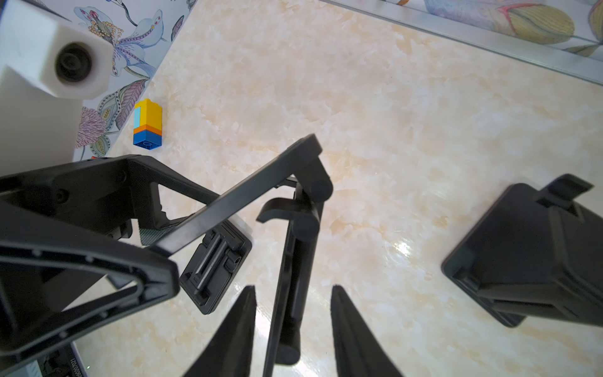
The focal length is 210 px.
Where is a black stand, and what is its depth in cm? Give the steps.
Position in the image: (526, 262)
Opposite edges: (521, 184), (523, 318)
Span in the image = √((523 - 521)² + (318 - 184)²) = 134 px
Physical span ≈ 11.6 cm
Depth = focal length × physical span / span in the image = 210 × 11.6 / 134 = 18.2 cm
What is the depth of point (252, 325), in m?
0.090
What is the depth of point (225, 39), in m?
0.388
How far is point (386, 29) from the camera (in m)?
0.289
